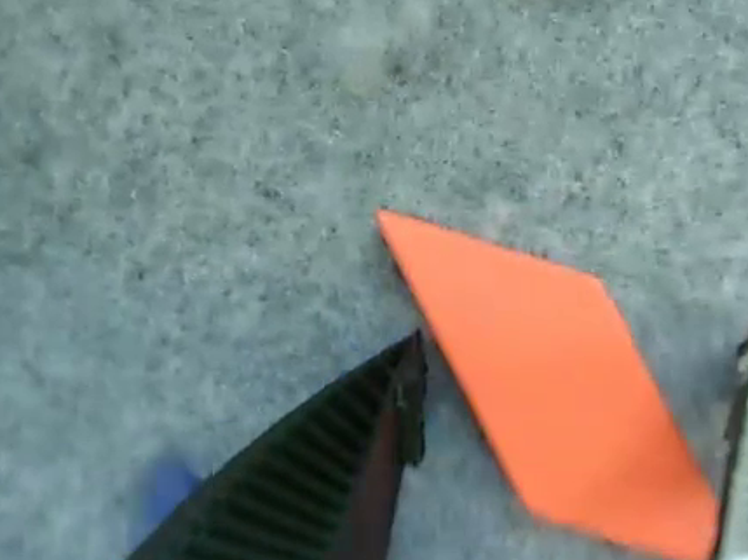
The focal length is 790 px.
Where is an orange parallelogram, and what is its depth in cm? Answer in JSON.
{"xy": [530, 332], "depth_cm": 11.7}
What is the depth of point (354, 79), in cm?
12.6
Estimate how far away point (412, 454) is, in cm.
11.6
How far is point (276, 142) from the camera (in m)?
0.12
